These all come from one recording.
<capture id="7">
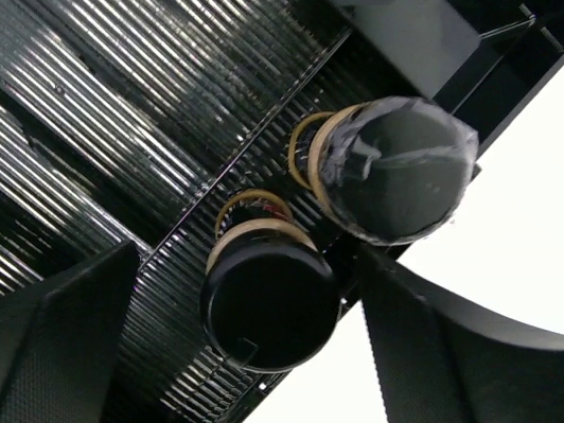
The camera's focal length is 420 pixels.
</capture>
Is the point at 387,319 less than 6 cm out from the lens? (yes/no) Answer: No
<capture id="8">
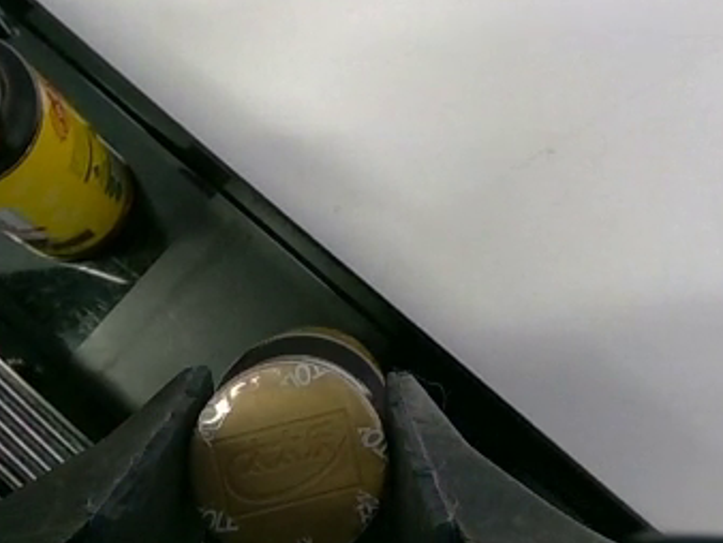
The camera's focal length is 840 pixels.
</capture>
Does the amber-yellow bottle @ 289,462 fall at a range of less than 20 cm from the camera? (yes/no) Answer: Yes
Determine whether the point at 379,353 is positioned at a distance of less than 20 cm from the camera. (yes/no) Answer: No
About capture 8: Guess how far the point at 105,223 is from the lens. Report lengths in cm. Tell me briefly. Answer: Looks like 26.2 cm.
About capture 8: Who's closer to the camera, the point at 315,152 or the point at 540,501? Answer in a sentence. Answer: The nearer one is the point at 540,501.
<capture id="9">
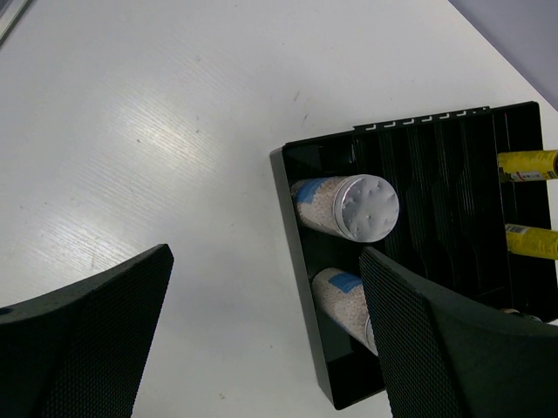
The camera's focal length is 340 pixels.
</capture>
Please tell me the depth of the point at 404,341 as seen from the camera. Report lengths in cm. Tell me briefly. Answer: Estimated at 9.8 cm.
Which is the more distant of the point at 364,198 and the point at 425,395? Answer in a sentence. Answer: It would be the point at 364,198.
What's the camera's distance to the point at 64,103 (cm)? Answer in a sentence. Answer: It's 35.0 cm away.
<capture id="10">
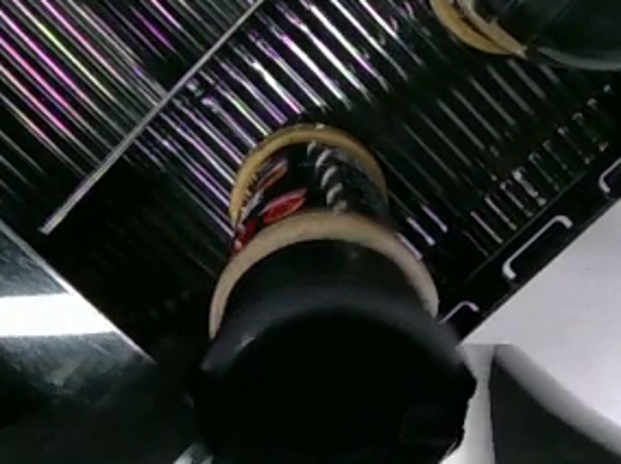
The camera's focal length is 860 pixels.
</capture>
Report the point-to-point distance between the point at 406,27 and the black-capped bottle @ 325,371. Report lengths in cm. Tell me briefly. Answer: Best guess: 11.4 cm.
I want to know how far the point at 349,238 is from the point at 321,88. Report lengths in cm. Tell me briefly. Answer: Close to 8.0 cm.
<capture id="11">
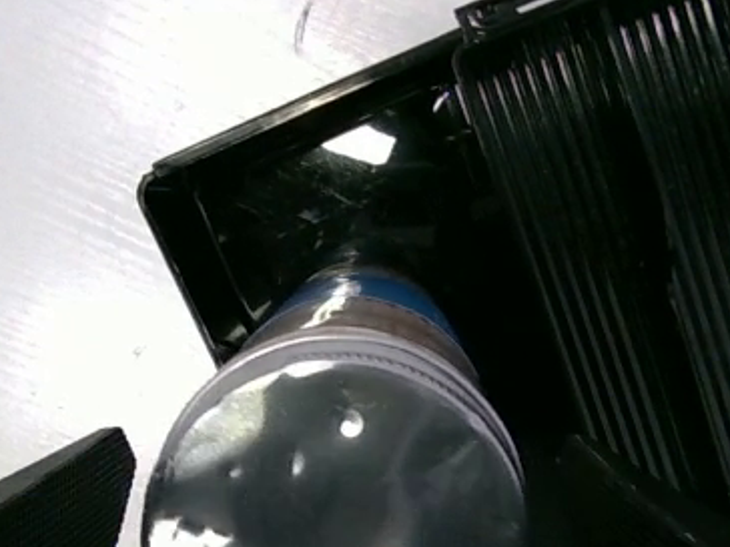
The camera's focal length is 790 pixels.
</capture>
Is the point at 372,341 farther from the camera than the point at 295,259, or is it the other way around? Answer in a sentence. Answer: The point at 295,259 is the more distant one.
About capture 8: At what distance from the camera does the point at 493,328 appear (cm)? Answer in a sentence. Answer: The point at 493,328 sits about 29.9 cm away.
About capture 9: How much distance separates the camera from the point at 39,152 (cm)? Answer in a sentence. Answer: It's roughly 34.7 cm from the lens.
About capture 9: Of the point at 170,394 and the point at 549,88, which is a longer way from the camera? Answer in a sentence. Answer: The point at 549,88 is further.
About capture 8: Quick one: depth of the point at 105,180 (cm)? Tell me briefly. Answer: Maybe 24.8 cm.
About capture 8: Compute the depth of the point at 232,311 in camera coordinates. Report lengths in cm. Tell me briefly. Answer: Around 28.8 cm.
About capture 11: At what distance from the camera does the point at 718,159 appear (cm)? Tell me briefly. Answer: 23.9 cm, roughly.
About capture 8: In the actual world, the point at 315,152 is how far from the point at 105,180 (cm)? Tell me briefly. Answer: About 8.1 cm.
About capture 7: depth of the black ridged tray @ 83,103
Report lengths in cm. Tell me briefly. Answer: 19.3 cm.
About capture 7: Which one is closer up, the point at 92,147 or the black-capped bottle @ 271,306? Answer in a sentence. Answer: The black-capped bottle @ 271,306 is closest.
